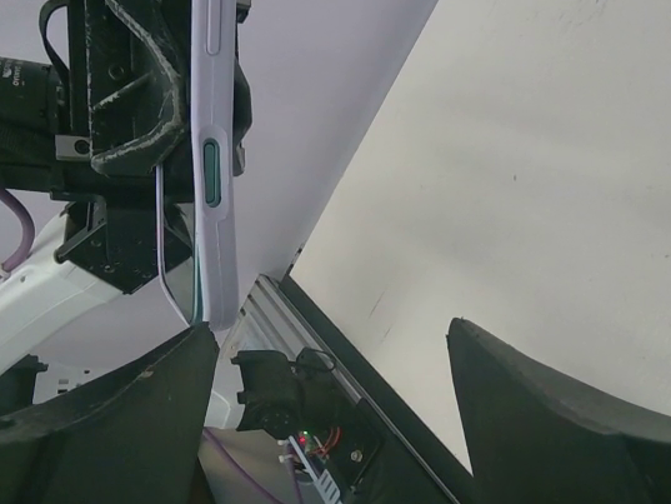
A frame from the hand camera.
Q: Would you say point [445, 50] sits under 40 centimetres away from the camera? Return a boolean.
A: false
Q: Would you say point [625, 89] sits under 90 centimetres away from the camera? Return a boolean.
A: true
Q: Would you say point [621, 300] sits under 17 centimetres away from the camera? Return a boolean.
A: false
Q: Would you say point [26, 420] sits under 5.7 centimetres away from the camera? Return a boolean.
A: false
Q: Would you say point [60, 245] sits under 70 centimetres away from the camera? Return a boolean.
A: true
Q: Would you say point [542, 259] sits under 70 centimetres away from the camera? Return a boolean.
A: true
